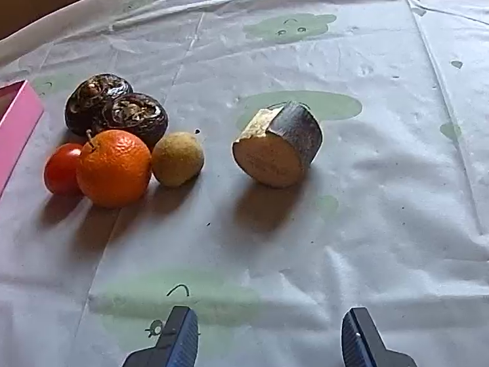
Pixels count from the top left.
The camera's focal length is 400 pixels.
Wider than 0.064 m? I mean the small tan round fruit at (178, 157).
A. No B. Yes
A
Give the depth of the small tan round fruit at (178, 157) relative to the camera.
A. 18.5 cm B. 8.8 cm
A
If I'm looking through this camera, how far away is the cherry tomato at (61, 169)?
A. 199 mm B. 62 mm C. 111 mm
A
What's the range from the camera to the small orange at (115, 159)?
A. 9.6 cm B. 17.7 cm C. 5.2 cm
B
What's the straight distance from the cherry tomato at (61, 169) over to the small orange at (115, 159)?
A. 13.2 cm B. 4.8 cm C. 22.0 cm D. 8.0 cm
B
